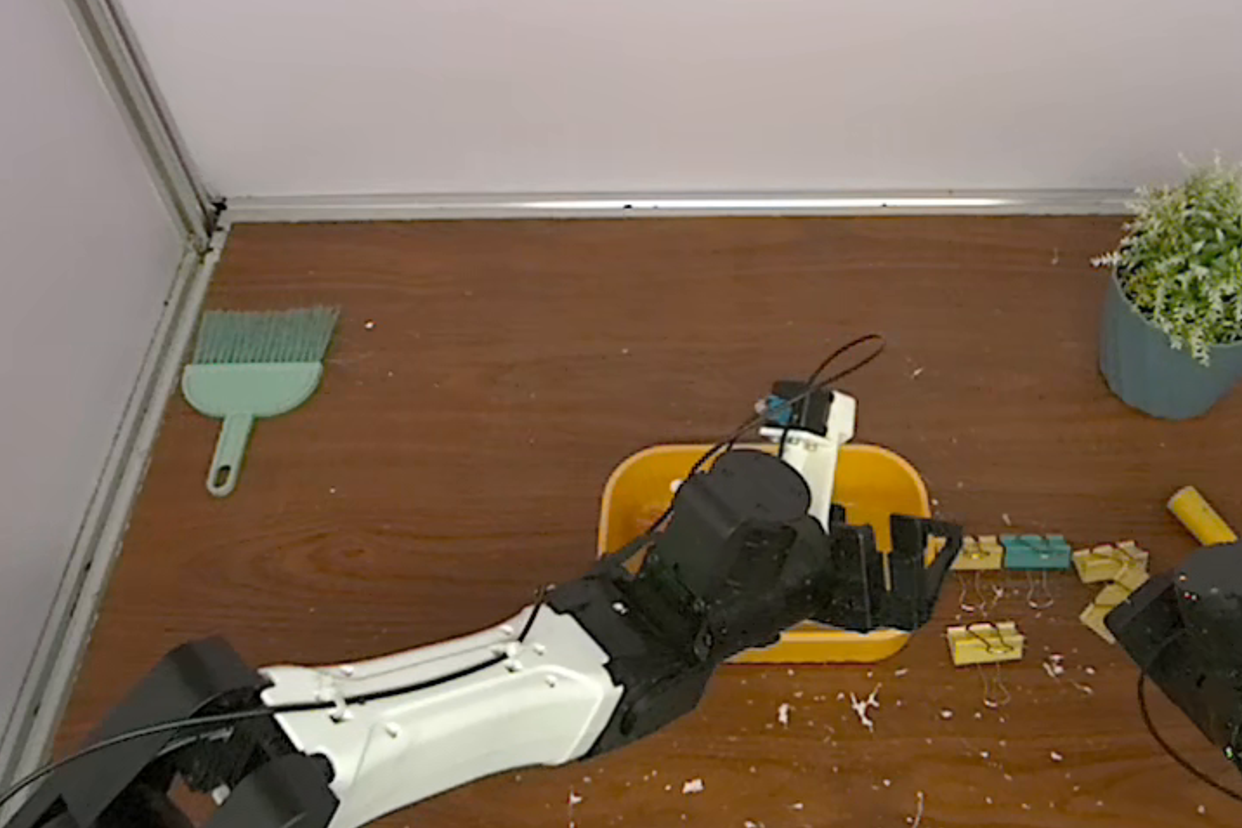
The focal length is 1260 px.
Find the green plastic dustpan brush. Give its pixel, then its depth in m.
(248, 367), 1.122 m
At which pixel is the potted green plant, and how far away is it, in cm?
(1215, 256), 96.1 cm
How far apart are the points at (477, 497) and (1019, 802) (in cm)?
47.8
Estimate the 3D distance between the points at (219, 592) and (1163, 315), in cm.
77.1
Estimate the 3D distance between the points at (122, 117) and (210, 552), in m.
0.419
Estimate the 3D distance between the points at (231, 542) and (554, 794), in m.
0.352
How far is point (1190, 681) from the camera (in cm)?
69.9
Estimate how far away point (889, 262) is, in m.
1.195
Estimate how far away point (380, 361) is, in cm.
112.6
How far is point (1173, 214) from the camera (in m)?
0.988
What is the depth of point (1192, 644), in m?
0.644
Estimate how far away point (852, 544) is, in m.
0.736
